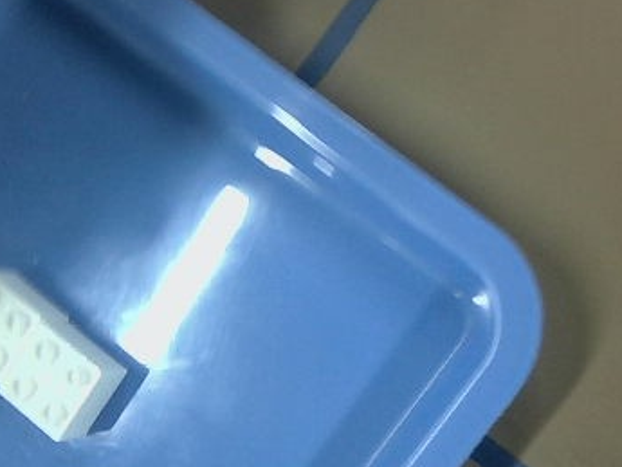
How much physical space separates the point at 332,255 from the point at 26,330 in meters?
0.117

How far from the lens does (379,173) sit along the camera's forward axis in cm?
26.9

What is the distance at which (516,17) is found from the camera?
29.3cm

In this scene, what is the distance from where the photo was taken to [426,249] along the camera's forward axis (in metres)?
0.279

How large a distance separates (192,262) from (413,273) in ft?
0.278

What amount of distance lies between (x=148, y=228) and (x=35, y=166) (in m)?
0.057

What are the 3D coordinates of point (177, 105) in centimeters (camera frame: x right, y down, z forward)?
(-5.1, -4.8, 32.6)

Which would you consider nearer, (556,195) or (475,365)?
(475,365)

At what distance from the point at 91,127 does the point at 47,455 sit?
130 mm

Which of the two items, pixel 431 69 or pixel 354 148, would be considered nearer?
pixel 354 148

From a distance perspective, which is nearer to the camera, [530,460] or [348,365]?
[530,460]

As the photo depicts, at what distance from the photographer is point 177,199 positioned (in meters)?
0.322

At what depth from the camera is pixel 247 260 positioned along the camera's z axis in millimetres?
311

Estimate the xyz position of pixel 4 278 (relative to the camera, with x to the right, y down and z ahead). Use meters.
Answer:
(-0.116, 0.017, 0.322)

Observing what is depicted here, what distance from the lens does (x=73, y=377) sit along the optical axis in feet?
0.998

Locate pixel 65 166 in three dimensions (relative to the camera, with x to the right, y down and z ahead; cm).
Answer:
(-9.7, -2.6, 33.8)

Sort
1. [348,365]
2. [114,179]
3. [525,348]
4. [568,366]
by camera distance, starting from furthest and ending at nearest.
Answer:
[114,179] → [348,365] → [568,366] → [525,348]

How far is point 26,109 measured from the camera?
34.6cm

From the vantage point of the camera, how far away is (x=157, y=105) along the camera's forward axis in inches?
12.93

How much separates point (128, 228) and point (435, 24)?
0.138 m

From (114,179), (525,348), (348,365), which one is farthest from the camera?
(114,179)

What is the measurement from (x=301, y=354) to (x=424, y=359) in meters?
0.045

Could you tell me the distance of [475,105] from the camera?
294mm
